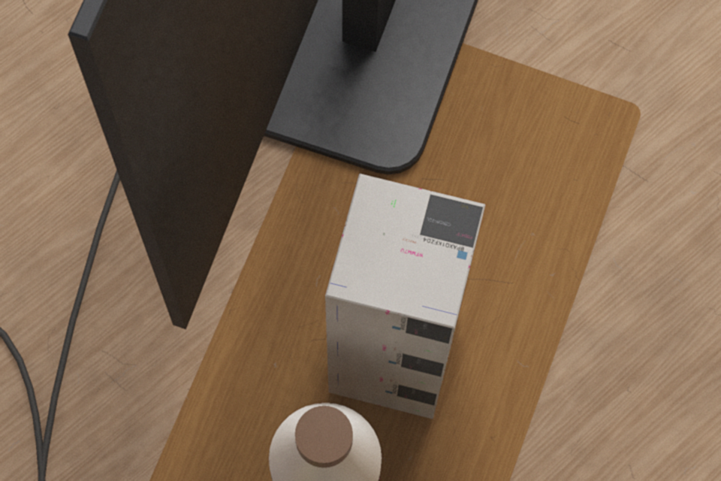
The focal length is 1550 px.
the spot at pixel (696, 382) → the box at (398, 293) length ... 29 centimetres
the spot at pixel (239, 82) or the spot at pixel (618, 189) farther away ... The spot at pixel (618, 189)
the bottle at (325, 446) range from camera ... 79 centimetres
